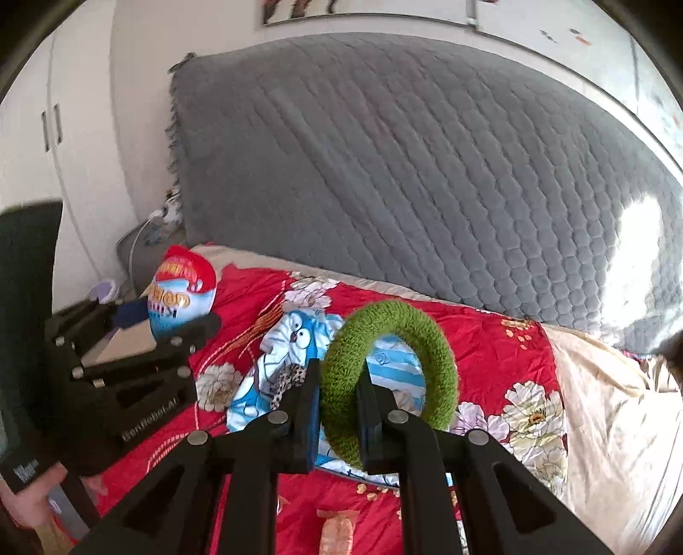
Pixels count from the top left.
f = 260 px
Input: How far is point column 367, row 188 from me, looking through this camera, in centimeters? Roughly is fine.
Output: Approximately 52 centimeters.
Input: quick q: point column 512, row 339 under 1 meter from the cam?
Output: Yes.
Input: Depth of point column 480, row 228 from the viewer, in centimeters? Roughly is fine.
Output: Approximately 50 centimeters.
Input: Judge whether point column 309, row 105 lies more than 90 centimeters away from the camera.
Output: No.
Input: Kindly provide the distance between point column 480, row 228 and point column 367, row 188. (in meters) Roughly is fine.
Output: Approximately 0.26 meters.
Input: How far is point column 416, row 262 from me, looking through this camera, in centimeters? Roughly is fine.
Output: Approximately 59 centimeters.
